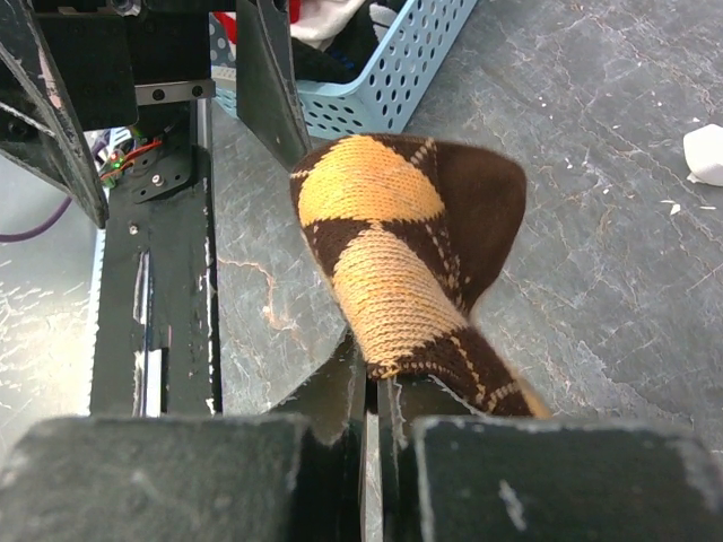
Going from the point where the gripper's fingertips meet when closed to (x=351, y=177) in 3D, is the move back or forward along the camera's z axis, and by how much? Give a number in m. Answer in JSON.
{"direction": "back", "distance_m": 0.021}

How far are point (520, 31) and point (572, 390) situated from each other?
0.300m

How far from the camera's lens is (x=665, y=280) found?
280 millimetres

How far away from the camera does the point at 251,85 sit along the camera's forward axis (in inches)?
9.33

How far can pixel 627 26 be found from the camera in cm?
36.6

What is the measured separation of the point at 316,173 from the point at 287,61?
0.111 m

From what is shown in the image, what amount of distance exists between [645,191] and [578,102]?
0.295ft

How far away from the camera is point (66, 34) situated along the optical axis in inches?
8.02

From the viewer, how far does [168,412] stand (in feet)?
1.215

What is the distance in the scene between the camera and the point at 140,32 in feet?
0.759

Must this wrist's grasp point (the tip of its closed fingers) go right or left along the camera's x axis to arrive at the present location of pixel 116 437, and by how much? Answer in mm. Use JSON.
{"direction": "left", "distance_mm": 21}

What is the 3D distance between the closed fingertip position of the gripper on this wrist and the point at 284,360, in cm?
21.8

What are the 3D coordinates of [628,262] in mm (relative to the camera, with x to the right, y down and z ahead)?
(164, -5, 292)

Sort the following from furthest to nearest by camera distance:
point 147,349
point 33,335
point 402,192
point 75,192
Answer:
point 33,335 → point 147,349 → point 75,192 → point 402,192

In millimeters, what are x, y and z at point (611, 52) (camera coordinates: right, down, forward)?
(190, -166, 361)

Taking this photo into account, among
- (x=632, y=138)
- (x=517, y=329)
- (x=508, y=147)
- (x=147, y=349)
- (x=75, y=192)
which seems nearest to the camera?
(x=75, y=192)

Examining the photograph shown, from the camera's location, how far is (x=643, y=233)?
296mm

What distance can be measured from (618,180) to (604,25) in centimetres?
14.6

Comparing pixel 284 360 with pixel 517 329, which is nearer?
pixel 517 329

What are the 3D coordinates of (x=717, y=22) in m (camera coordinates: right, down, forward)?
(0.256, -0.179, 0.339)

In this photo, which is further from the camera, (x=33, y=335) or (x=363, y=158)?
(x=33, y=335)

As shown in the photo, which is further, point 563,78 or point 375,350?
point 563,78

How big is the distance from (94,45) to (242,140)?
0.264m

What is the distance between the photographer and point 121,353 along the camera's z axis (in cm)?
40.9

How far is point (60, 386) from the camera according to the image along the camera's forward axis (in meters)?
0.421

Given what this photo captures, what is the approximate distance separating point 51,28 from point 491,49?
325 mm

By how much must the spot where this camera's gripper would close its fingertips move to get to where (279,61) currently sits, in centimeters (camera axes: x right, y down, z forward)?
(-4.0, -11.0, 6.9)
